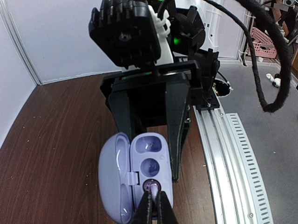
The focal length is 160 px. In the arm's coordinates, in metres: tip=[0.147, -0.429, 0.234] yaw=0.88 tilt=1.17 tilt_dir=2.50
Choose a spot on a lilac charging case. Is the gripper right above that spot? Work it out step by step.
Lilac charging case: at (150, 154)
Spot straight below the gripper: (165, 222)
Error right in the picture ≈ -0.003 m
Error up in the picture ≈ 0.027 m
Picture right, in the arm's axes = (cos(yaw), sin(yaw)) = (cos(0.88), sin(0.88)) = (0.637, 0.771)
Picture up, in the arm's axes = (-sin(yaw), cos(yaw)) = (-0.771, 0.637)
Move = error right × picture right + error up × picture up = -0.003 × (0.637, 0.771) + 0.027 × (-0.771, 0.637) = (-0.023, 0.015) m
Goal = tip + move = (0.147, -0.429) + (-0.023, 0.015) = (0.124, -0.414) m
Distance to move = √((-0.023)² + 0.015²) = 0.027 m
Lined up (within 0.02 m)? 0.027 ≥ 0.02, so no
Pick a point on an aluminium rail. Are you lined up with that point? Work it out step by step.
Aluminium rail: at (223, 154)
Spot straight below the gripper: (165, 222)
Error right in the picture ≈ 0.142 m
Error up in the picture ≈ 0.142 m
Picture right, in the arm's axes = (cos(yaw), sin(yaw)) = (cos(0.88), sin(0.88)) = (0.637, 0.771)
Picture up, in the arm's axes = (-sin(yaw), cos(yaw)) = (-0.771, 0.637)
Move = error right × picture right + error up × picture up = 0.142 × (0.637, 0.771) + 0.142 × (-0.771, 0.637) = (-0.019, 0.200) m
Goal = tip + move = (0.147, -0.429) + (-0.019, 0.200) = (0.128, -0.229) m
Distance to move = √((-0.019)² + 0.200²) = 0.201 m
Lined up (within 0.02 m)? 0.201 ≥ 0.02, so no
